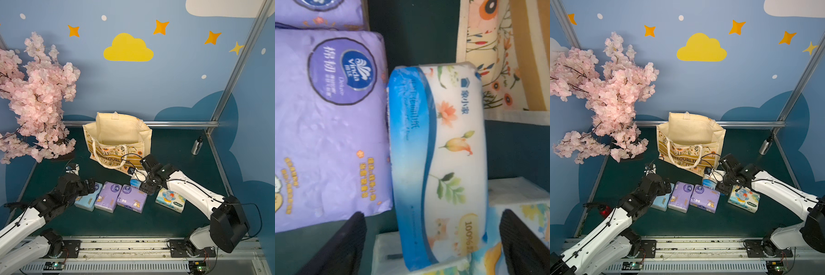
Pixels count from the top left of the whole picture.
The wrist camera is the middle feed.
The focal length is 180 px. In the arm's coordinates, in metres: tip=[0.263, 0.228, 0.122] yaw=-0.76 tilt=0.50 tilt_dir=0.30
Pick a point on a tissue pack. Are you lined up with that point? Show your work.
Tissue pack: pixel (438, 165)
Going straight down, the gripper lands at: (419, 205)
Error right in the image ≈ 0.012 m
Error up in the image ≈ 0.025 m
Image right, in the arm's axes = (cos(yaw), sin(yaw)) = (cos(-0.76), sin(-0.76)) = (0.725, -0.689)
Image up, in the arm's axes = (-sin(yaw), cos(yaw)) = (0.689, 0.725)
Move = error right × image right + error up × image up = 0.012 × (0.725, -0.689) + 0.025 × (0.689, 0.725) = (0.026, 0.010) m
Goal = tip + move = (0.263, 0.228) + (0.026, 0.010) = (0.289, 0.238) m
Length of the move = √(0.026² + 0.010²) = 0.028 m
Lined up (within 0.02 m)? 0.028 ≥ 0.02, so no
